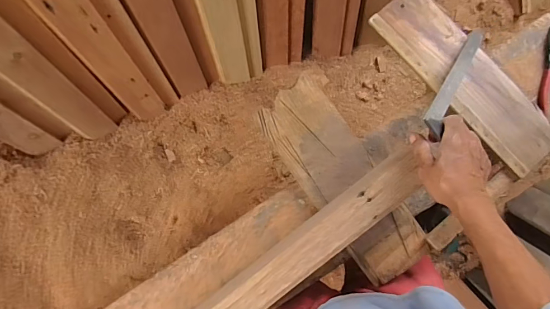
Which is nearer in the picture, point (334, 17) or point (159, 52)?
point (159, 52)

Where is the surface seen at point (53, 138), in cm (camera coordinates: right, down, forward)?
(-45.6, -3.0, 87.2)

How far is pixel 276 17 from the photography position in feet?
2.554

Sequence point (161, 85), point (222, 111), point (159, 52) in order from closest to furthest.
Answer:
point (159, 52) → point (161, 85) → point (222, 111)

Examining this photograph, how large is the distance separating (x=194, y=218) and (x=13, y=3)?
1.639 feet

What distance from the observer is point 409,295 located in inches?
22.81

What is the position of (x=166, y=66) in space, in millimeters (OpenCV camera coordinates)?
(-207, -169, 792)

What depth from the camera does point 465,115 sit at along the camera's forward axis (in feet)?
2.094

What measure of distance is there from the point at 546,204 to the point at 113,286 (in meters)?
1.207

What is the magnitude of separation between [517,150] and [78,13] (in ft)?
2.344

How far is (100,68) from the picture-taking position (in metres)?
0.720

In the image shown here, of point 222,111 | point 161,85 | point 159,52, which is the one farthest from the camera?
point 222,111

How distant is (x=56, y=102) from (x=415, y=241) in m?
0.695

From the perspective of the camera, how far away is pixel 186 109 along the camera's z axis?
924 millimetres

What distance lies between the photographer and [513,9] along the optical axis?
1026 millimetres

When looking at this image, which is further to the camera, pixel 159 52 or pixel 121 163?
pixel 121 163

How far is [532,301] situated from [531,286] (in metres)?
0.016

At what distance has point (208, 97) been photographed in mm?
913

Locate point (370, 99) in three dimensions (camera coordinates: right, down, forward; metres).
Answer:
(0.254, -0.143, 0.992)

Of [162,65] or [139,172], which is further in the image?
[139,172]

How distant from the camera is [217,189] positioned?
2.973ft

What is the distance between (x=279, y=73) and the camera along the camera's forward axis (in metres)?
0.949

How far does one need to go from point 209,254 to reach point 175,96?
393mm
